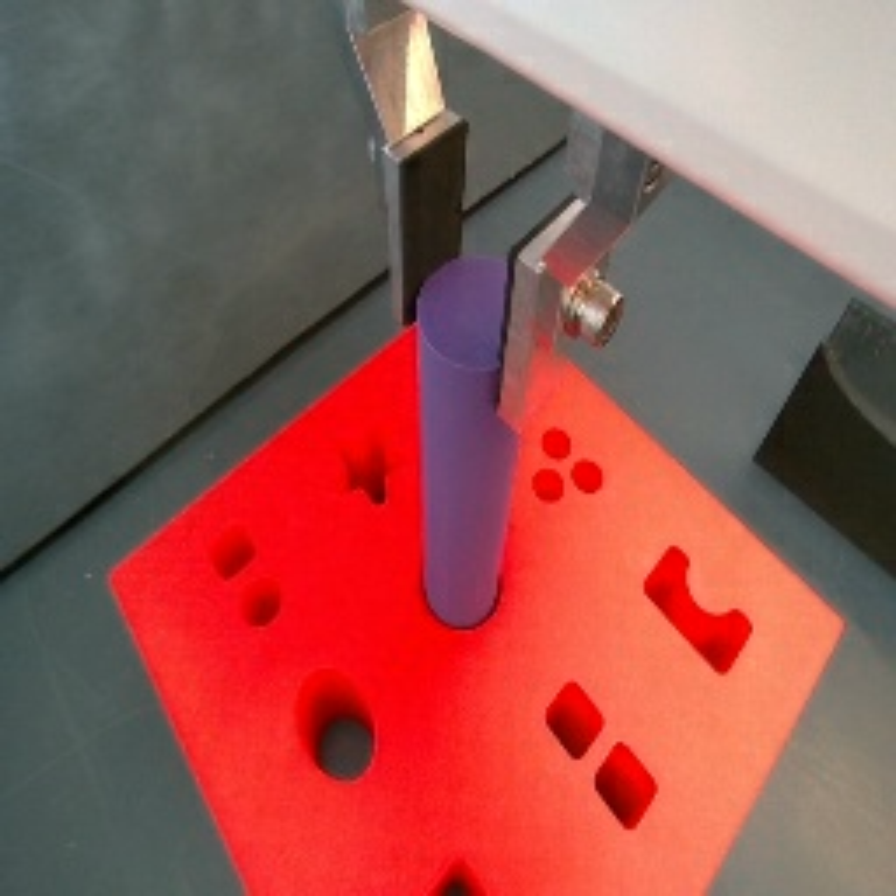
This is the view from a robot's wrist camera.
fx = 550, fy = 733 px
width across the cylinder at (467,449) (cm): 2.8
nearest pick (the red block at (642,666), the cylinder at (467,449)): cylinder
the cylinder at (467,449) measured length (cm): 12.0
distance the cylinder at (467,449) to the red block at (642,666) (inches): 4.7
